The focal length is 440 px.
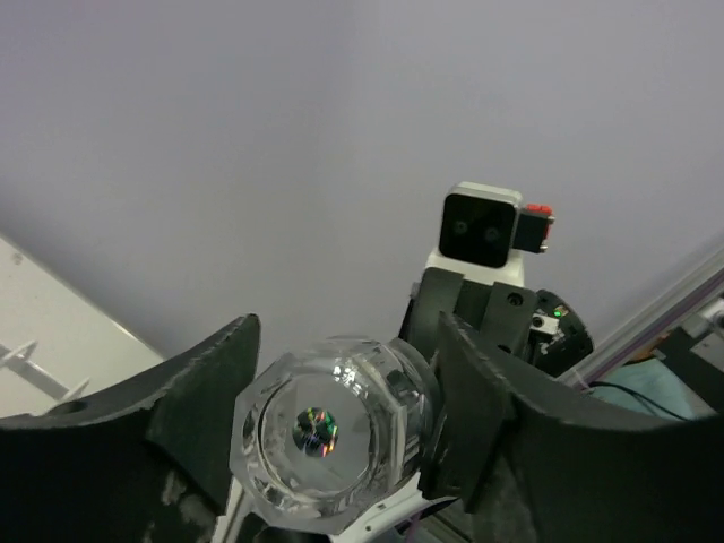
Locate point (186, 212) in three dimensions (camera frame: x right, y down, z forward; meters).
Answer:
(-0.278, -0.096, 0.667)

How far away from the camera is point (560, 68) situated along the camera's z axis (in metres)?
0.579

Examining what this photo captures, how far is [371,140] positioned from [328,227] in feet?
0.464

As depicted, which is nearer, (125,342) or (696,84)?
(696,84)

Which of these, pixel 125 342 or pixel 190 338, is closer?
pixel 125 342

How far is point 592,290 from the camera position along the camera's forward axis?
67.3 cm

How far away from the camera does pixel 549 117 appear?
0.598m

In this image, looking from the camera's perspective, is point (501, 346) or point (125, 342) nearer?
point (501, 346)

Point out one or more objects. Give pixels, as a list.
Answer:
- clear glass (329, 436)

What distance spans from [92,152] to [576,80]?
693mm

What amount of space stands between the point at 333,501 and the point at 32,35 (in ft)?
2.507

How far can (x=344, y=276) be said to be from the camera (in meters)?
0.687

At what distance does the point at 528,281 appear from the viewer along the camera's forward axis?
0.674m

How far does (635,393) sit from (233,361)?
0.726 m

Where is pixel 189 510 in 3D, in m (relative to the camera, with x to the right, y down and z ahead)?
(-0.037, 0.049, 0.091)

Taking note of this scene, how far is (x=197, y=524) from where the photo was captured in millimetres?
95

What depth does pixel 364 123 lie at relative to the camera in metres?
0.615

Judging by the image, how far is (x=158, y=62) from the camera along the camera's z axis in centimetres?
60.4
